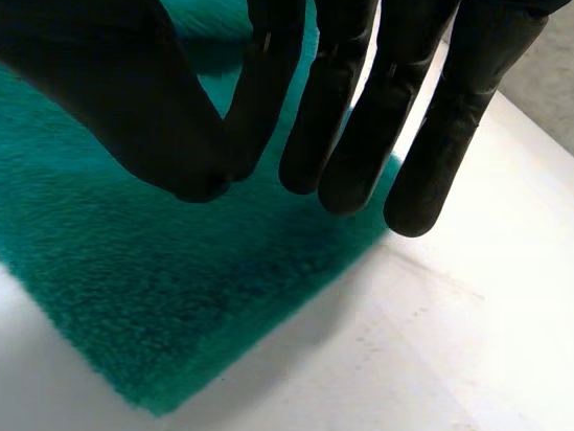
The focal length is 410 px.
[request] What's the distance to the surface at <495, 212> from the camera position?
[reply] 0.299 m
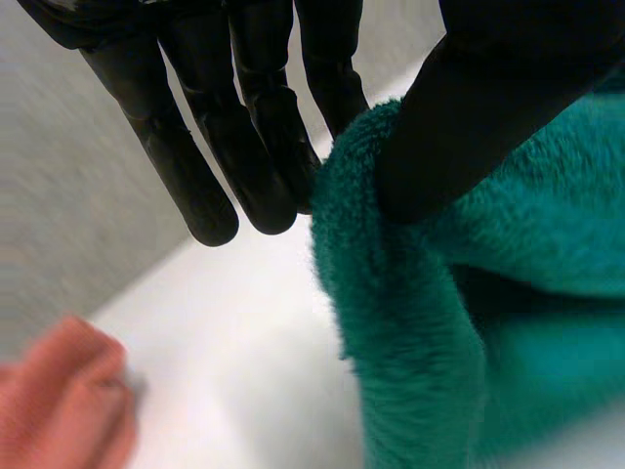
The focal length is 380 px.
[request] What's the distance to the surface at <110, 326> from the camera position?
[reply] 0.558 m
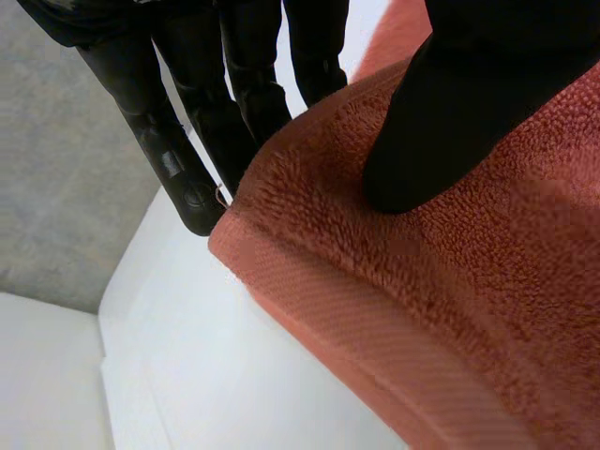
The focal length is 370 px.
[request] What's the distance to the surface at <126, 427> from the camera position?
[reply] 0.358 m
